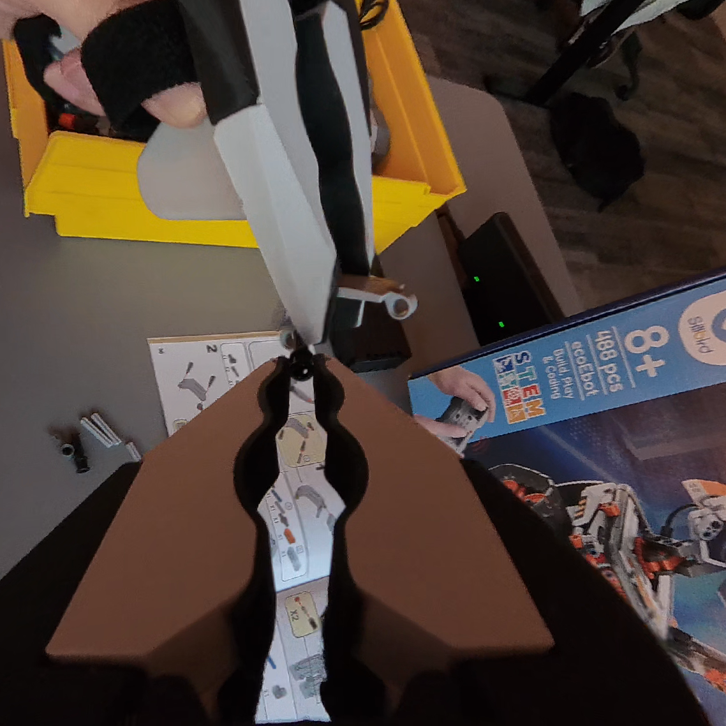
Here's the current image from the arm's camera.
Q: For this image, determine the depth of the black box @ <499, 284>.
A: It's about 20.0 in away.
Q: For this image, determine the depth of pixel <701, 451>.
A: It's about 11.7 in away.
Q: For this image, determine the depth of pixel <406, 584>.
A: It's about 2.8 in away.
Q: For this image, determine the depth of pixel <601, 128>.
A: It's about 93.0 in away.
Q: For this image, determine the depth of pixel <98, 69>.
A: It's about 5.4 in away.
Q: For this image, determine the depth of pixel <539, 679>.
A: It's about 2.4 in away.
